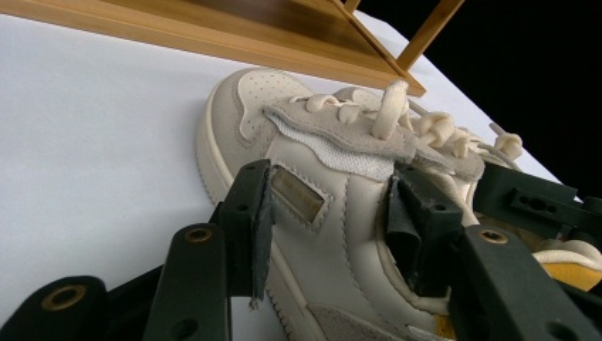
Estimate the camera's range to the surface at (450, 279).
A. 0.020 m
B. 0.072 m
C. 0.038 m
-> B. 0.072 m
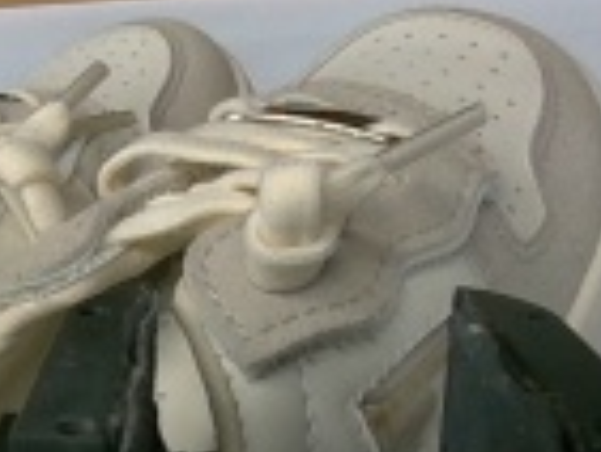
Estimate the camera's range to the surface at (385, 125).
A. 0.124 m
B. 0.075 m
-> A. 0.124 m
